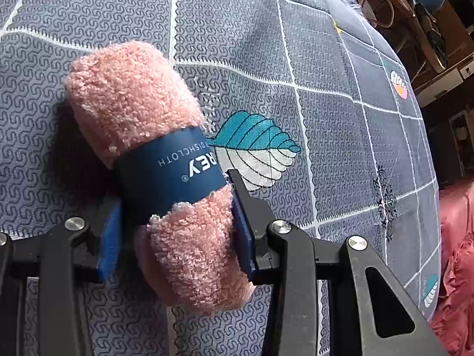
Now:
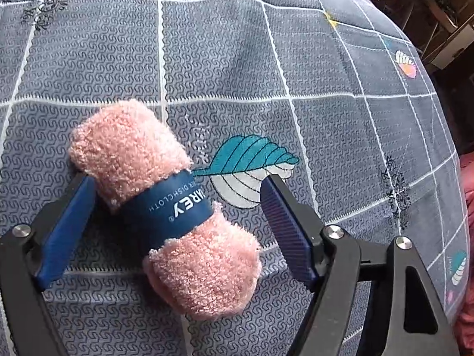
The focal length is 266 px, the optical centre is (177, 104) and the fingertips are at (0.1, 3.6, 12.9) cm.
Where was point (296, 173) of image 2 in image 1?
[297, 162]
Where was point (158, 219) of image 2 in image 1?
[168, 177]
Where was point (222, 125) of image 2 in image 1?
[232, 96]
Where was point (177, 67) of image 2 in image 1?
[189, 30]
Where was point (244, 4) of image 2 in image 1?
out of view
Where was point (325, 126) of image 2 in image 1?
[326, 121]
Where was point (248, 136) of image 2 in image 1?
[254, 114]
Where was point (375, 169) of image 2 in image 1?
[367, 175]
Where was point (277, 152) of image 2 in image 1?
[280, 137]
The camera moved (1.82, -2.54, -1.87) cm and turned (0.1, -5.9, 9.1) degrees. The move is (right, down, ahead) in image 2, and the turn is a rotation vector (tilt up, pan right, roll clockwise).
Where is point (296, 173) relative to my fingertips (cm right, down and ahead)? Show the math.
Same point in image 1: (297, 162)
Lens distortion: significant, but it mostly cancels in the depth
Without the rotation = (297, 162) rotated by (-0.1, 5.9, -9.1) degrees = (340, 143)
Parallax in x = 340 − 296 = 44 px
Pixels from centre = 340 − 177 = 163 px
Depth = (focal length × move right − pixels from centre × move ahead) ÷ parallax = (266 × 1.82 − 163 × (-1.87)) ÷ 44 = (484.12 − (-304.81)) ÷ 44 = 788.93 ÷ 44 = 17.9 cm
Right of the camera ≈ 8.9 cm
Down from the camera ≈ 5.1 cm
From the fingertips = (right, down, depth) − fingertips = (8.9, 5.1, 17.9) − (0.1, 3.6, 12.9) = (8.8, 1.5, 5.0) cm
Between the fingers? no
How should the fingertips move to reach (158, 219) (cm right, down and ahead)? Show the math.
Same point in image 1: (168, 177)
Lens distortion: small
Without the rotation = (168, 177) rotated by (-0.1, 5.9, -9.1) degrees = (207, 176)
Parallax in x = 207 − 158 = 49 px
Pixels from centre = 207 − 177 = 30 px
Depth = (focal length × move right − pixels from centre × move ahead) ÷ parallax = (266 × 1.82 − 30 × (-1.87)) ÷ 49 = (484.12 − (-56.1)) ÷ 49 = 540.22 ÷ 49 = 11.0 cm
Right of the camera ≈ -0.8 cm
Down from the camera ≈ 5.1 cm
From the fingertips = (right, down, depth) − fingertips = (-0.8, 5.1, 11.0) − (0.1, 3.6, 12.9) = (-0.9, 1.5, -1.9) cm
Between the fingers? yes
